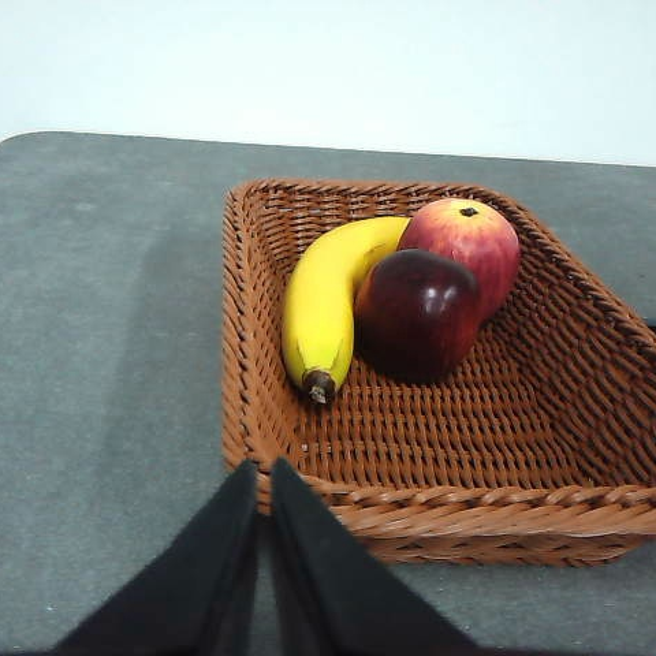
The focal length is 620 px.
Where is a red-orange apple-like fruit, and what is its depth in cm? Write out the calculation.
Pixel: (416, 301)
Edges: (393, 378), (437, 255)
Apparent size = sqrt((437 - 393)^2 + (378 - 255)^2) = 131 px
True size ≈ 6.6 cm
Depth = focal length * true size / apparent size = 620 * 6.6 / 131 = 31.2 cm
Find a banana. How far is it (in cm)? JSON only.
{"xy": [334, 265], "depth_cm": 34.5}
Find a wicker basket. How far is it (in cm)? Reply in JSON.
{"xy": [547, 454], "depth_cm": 28.8}
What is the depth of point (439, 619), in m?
0.071
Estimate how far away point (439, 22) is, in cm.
63.5
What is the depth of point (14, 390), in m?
0.324
